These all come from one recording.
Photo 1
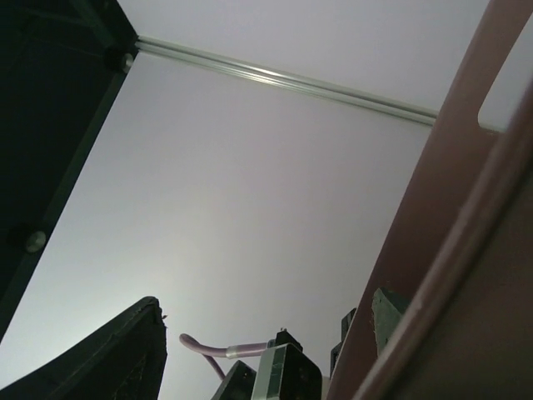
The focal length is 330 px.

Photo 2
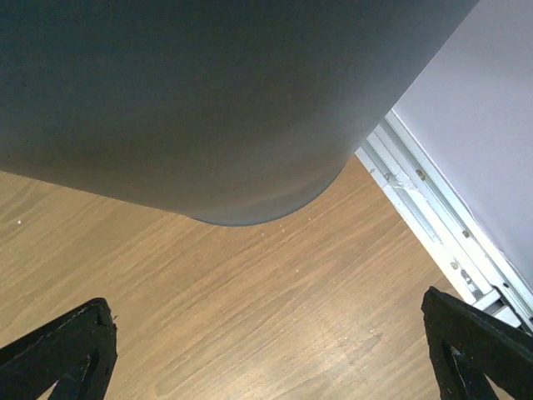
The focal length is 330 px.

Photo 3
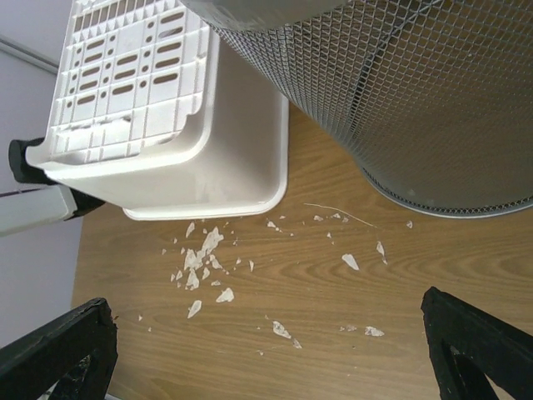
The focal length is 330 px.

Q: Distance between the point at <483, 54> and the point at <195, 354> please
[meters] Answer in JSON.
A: {"result_m": 0.46}
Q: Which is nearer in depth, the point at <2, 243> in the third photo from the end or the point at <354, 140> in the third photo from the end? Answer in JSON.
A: {"result": "point at <354, 140> in the third photo from the end"}
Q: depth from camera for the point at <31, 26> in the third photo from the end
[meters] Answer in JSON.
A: {"result_m": 2.33}
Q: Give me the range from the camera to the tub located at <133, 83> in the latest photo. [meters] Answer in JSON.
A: {"result_m": 0.38}
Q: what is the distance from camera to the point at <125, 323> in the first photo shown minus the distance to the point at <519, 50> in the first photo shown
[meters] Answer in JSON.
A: {"result_m": -0.43}
